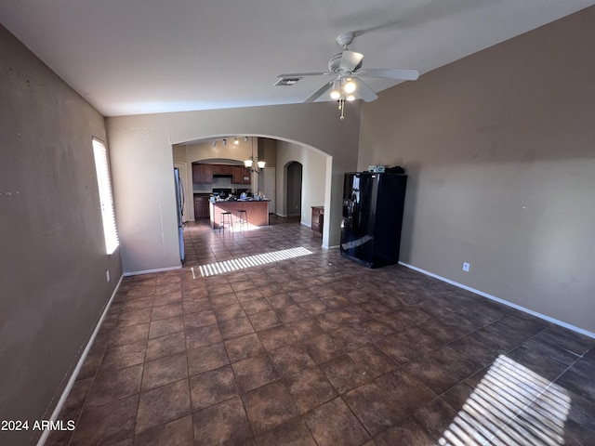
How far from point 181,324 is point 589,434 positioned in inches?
132

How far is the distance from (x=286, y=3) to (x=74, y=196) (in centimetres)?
241

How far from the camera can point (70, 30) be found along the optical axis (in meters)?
1.47

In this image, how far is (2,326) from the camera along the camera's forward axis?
46.9 inches

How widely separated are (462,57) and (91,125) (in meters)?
4.89

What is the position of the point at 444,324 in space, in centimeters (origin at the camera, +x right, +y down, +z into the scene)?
(165, 114, 271)

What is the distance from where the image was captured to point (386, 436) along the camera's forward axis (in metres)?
1.52

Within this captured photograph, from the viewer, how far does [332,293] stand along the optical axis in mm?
3430

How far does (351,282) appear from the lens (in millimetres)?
3779

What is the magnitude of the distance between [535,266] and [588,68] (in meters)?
2.12

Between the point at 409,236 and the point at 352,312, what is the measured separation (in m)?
2.21

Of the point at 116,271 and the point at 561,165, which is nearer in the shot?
the point at 561,165

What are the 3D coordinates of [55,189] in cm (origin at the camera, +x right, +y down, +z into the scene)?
(-187, -26, 187)

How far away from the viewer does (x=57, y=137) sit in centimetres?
197

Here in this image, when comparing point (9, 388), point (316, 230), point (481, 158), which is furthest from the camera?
point (316, 230)

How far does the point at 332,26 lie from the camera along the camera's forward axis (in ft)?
6.77

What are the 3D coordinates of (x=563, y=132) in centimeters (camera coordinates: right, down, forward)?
(286, -97, 261)

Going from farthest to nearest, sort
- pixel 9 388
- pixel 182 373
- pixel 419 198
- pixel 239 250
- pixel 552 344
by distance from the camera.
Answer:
pixel 239 250, pixel 419 198, pixel 552 344, pixel 182 373, pixel 9 388

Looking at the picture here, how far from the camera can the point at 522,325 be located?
273cm

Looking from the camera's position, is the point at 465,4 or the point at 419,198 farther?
the point at 419,198

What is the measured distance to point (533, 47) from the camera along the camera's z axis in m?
2.77

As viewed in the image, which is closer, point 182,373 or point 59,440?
point 59,440

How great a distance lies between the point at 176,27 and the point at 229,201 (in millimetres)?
6294
